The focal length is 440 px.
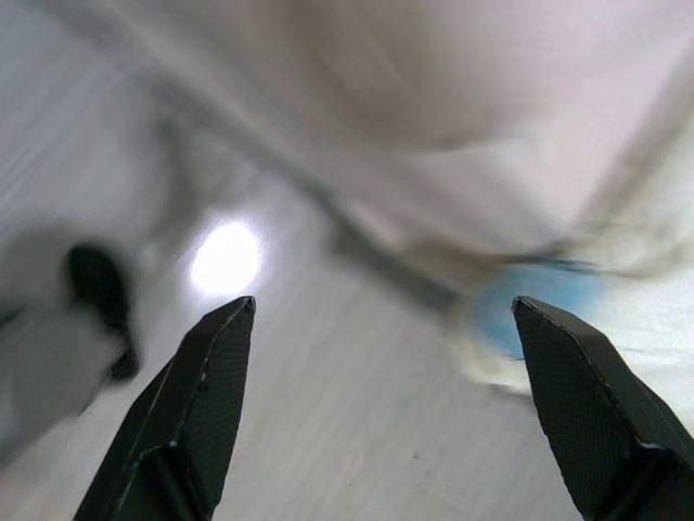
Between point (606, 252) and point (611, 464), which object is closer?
point (611, 464)

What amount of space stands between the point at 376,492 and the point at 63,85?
74.2 cm

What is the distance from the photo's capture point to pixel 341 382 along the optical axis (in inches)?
26.85

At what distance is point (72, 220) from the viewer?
1.872 feet

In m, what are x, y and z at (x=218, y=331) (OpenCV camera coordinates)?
(-0.025, 0.015, 0.086)

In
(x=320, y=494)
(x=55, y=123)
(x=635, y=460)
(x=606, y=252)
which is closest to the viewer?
(x=635, y=460)

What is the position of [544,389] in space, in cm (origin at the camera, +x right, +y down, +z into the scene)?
(4.3, 2.9, 9.5)

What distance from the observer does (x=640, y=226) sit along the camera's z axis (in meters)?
0.238

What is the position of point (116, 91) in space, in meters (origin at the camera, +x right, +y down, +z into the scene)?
(-0.297, -0.210, 0.563)

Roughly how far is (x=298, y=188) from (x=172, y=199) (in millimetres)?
173

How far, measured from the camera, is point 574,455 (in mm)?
82

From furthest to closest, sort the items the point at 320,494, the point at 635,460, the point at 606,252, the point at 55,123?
the point at 320,494, the point at 55,123, the point at 606,252, the point at 635,460

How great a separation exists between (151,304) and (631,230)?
0.566m

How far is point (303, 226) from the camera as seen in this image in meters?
0.643

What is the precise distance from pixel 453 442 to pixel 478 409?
0.069m

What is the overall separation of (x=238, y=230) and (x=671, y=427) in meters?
0.595

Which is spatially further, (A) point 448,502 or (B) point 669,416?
(A) point 448,502

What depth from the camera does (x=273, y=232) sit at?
63.4cm

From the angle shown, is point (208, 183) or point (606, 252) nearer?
point (606, 252)

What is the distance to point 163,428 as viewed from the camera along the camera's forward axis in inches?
2.65

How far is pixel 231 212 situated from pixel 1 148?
28.5 cm

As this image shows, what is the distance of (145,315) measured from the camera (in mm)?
603

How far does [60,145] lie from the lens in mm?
556
